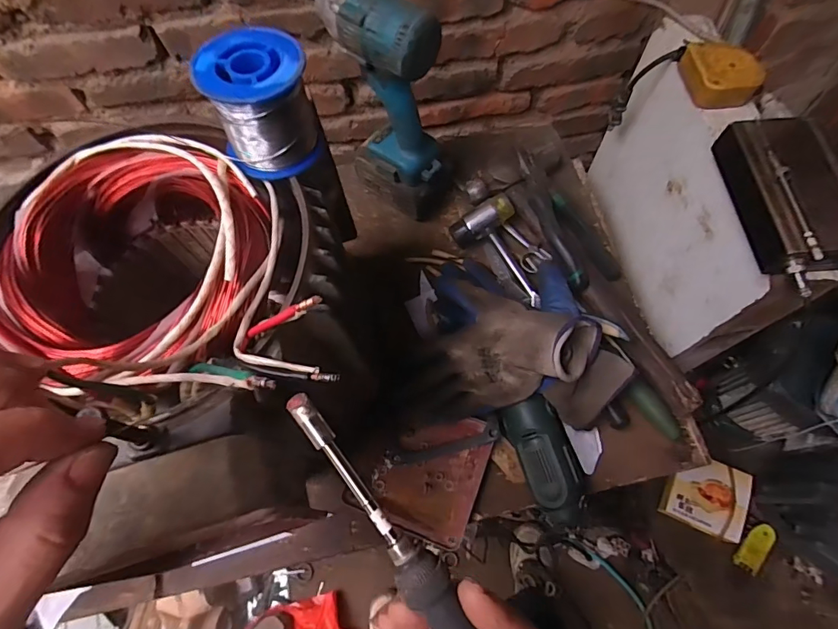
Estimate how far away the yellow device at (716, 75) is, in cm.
49.4
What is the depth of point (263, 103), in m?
0.263
